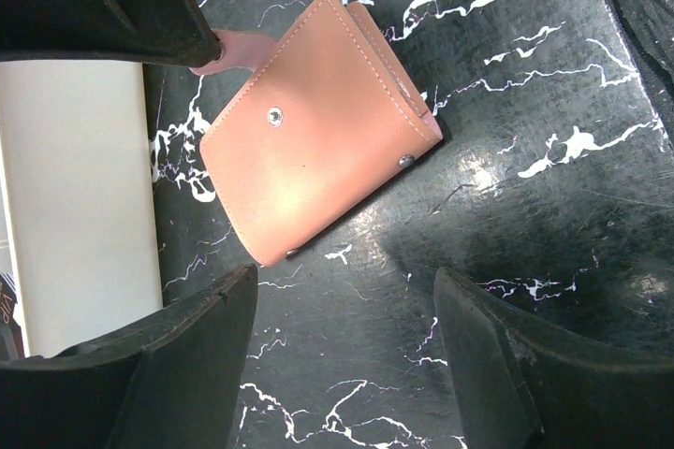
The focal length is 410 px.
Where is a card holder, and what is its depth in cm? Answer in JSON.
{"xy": [326, 123], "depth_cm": 16.7}
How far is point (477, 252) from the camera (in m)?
0.161
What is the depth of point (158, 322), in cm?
9.1
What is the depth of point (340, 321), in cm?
19.8
